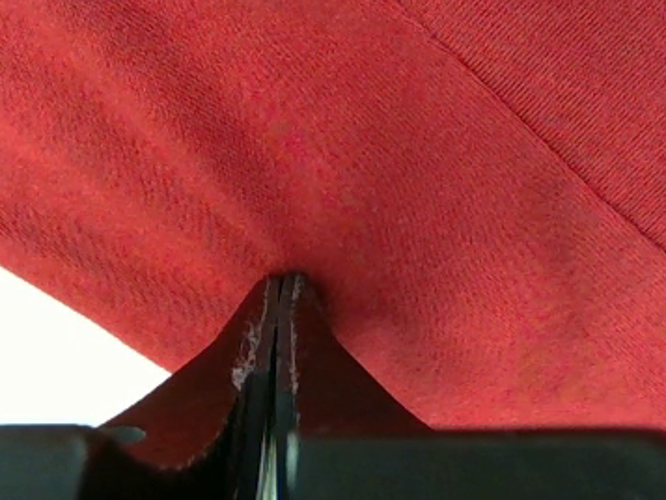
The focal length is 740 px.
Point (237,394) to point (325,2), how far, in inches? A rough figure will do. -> Approximately 2 in.
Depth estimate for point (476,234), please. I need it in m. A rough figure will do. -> 0.14 m.
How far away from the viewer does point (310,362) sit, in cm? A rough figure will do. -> I'd say 10 cm.
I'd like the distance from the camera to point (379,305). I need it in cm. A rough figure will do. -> It's roughly 15 cm from the lens.
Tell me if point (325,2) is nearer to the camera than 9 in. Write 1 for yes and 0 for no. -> 1
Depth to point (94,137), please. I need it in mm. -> Looks like 128 mm.
